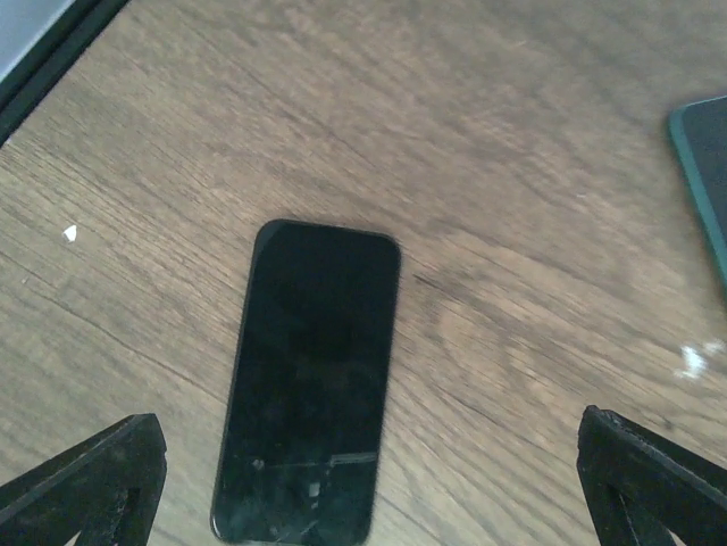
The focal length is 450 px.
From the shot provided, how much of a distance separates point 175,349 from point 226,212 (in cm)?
7.1

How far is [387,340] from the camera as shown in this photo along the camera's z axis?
8.32 inches

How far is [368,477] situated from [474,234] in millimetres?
128

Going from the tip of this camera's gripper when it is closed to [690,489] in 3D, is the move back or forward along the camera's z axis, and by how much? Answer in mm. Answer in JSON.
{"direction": "back", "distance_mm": 33}

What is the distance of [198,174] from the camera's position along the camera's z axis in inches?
8.71

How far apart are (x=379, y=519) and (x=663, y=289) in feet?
0.613

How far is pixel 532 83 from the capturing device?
0.242 metres

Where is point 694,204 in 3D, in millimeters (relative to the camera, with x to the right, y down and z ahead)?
(177, -39, 238)

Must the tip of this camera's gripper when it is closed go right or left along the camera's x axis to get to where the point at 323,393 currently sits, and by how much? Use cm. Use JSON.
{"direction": "left", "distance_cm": 2.1}

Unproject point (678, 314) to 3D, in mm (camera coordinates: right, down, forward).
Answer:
(164, 20, 232)

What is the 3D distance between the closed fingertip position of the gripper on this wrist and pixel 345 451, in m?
0.118

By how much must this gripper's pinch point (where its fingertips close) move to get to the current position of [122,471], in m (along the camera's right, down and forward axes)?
(-0.045, 0.000, -0.016)

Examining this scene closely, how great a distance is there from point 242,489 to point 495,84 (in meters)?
0.238

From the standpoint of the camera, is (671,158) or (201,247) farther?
(671,158)

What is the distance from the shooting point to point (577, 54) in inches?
9.69

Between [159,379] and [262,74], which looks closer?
[159,379]

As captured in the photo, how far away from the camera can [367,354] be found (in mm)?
209

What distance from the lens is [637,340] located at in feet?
0.750

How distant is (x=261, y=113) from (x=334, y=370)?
13.5cm

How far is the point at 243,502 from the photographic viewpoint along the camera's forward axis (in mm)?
196

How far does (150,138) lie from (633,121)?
25.7 centimetres

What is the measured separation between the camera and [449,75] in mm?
238

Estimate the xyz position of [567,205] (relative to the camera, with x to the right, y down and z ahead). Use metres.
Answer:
(0.106, -0.038, 0.235)

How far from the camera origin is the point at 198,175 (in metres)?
0.221

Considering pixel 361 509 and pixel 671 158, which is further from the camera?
pixel 671 158
